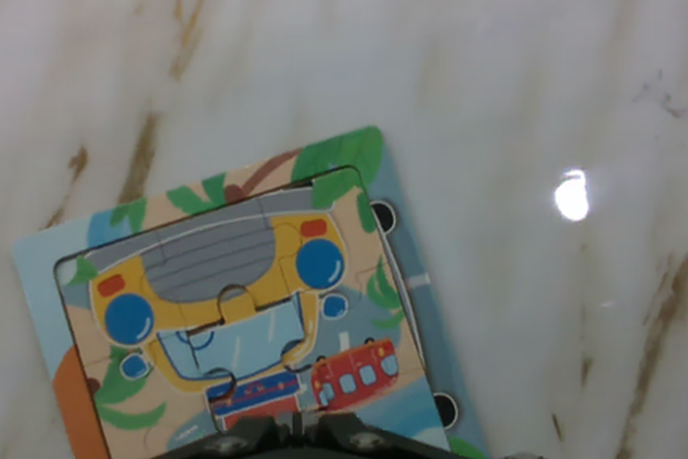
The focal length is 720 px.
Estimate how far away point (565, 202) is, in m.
0.280
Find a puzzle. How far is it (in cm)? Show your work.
Position in the image: (239, 287)
Endpoints: (61, 407), (430, 290)
Span in pixels = √((430 − 61)² + (407 − 290)²) = 387 px
Actual span ≈ 14.5 cm
Distance = focal length × actual span ÷ span in pixels = 720 × 14.5 ÷ 387 = 27.0 cm
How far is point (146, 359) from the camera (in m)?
0.272
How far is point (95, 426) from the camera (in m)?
0.271
